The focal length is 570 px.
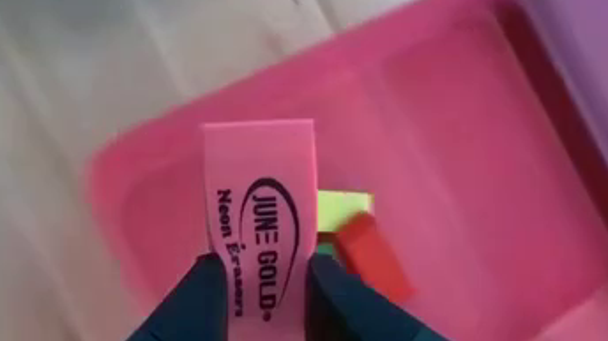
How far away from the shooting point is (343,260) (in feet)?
0.92

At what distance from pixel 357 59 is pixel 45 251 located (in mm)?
181

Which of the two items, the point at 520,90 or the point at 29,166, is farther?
the point at 520,90

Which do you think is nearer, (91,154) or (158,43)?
(91,154)

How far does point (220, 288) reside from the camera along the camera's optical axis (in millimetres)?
89

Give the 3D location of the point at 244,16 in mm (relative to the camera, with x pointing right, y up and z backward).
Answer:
(-31, 77, -289)

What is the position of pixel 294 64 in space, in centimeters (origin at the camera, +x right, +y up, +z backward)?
(-0.6, 5.3, -28.9)

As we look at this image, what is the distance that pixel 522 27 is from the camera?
33.3 cm

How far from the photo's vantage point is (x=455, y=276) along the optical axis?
1.006 feet

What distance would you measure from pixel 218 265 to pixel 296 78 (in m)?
0.20

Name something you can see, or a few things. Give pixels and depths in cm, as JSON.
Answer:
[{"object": "pink eraser", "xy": [258, 209], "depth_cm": 10.2}]

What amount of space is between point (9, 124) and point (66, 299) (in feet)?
0.27

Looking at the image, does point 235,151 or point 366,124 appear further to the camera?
point 366,124

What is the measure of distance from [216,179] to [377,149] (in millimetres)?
207

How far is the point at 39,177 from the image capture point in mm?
240

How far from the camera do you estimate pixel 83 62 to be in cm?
25.6

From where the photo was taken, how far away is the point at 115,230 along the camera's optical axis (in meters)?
0.25

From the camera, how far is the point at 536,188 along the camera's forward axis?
1.091ft
